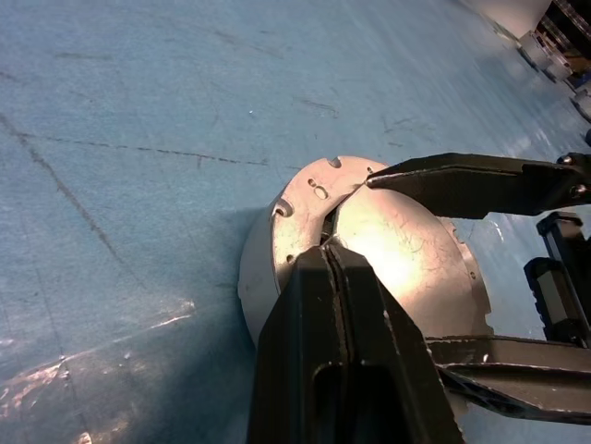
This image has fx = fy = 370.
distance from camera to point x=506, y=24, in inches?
Approx. 27.2 inches.

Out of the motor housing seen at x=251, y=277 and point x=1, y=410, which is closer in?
Point x=1, y=410.

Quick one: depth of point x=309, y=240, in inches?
Approx. 4.3 inches.

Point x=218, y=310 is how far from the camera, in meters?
Approx. 0.121 meters.

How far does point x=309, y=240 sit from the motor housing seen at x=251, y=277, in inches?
Approx. 0.9 inches.

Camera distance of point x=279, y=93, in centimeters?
Approx. 20.0 centimeters.

